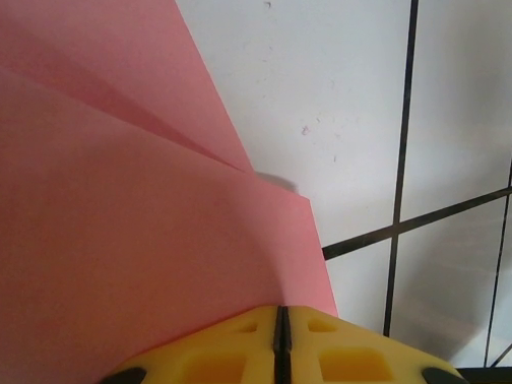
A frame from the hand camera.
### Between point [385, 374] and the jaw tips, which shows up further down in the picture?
Point [385, 374] is further down in the picture.

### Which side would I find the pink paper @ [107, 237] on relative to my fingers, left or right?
That's left.

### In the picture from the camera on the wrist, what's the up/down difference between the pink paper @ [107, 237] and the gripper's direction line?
You need 36 millimetres up.

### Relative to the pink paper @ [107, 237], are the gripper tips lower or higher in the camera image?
The gripper tips are lower in the camera image.

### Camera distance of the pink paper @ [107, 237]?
Somewhere near 63 millimetres.

